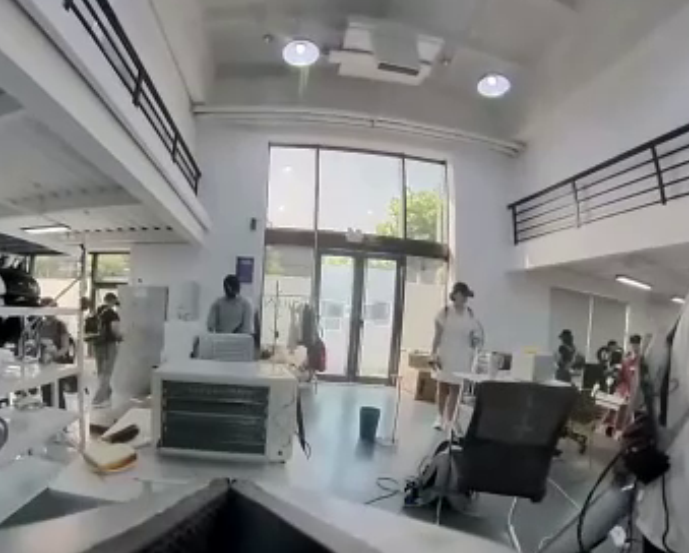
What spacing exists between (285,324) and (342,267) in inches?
59.15

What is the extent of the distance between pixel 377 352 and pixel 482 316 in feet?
6.814

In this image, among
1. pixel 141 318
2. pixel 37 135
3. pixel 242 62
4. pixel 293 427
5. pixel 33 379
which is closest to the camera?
pixel 293 427

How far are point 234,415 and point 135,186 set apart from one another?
273.9 cm

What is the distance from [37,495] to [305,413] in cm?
306.9

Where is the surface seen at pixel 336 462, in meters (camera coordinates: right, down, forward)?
(0.013, 1.608, 2.429)

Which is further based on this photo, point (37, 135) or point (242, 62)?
point (242, 62)

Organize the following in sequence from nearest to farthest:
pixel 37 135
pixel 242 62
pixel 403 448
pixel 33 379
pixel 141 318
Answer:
1. pixel 33 379
2. pixel 37 135
3. pixel 403 448
4. pixel 141 318
5. pixel 242 62

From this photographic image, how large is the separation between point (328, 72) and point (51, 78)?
528.9cm

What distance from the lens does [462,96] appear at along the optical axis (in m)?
6.063

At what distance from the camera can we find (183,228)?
396.2 cm

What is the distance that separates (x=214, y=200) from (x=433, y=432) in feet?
16.444

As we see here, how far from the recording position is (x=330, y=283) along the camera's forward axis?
18.864ft

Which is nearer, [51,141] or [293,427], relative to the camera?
[293,427]

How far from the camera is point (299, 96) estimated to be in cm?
546.3

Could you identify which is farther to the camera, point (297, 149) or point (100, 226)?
point (297, 149)

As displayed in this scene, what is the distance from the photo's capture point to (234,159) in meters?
5.406

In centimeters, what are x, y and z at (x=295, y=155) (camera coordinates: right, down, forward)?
(-85.0, -236.5, 591.7)

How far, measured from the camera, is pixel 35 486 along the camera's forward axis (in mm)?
1023

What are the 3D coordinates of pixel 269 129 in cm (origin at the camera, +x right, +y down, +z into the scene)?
(-128.7, -286.5, 565.9)

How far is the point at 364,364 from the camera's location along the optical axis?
5.694 meters

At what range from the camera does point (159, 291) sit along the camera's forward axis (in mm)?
4392

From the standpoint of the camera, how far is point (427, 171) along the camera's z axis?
6389 millimetres
